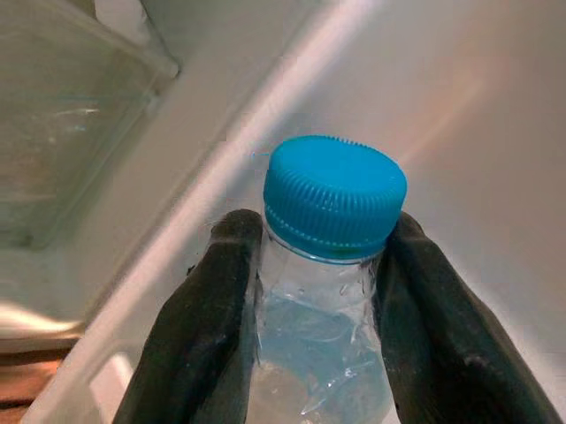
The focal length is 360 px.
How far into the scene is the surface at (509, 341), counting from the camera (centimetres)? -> 6.0 centimetres.
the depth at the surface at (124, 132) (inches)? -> 11.3 inches.
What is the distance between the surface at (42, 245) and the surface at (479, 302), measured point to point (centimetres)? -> 35.7 centimetres.
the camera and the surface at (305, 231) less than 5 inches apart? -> Yes.
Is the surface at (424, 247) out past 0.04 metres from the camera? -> Yes.
